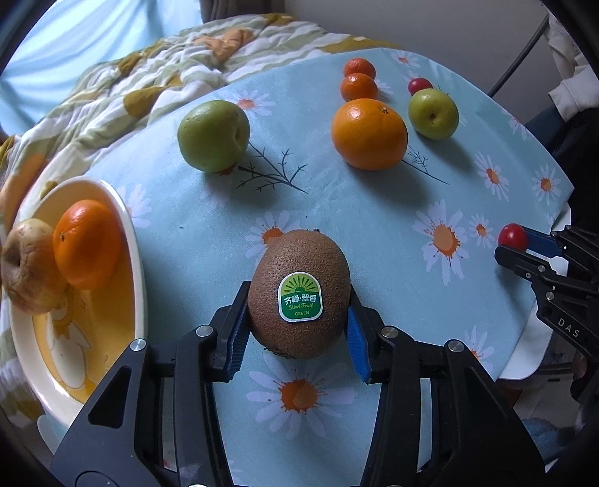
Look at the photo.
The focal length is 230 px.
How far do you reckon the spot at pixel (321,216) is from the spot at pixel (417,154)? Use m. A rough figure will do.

0.12 metres

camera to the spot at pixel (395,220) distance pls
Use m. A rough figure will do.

0.16 metres

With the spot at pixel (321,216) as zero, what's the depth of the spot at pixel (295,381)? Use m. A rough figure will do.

-0.04 metres

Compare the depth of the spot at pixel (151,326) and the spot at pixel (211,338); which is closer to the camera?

the spot at pixel (211,338)

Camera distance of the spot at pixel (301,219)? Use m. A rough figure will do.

0.16 metres

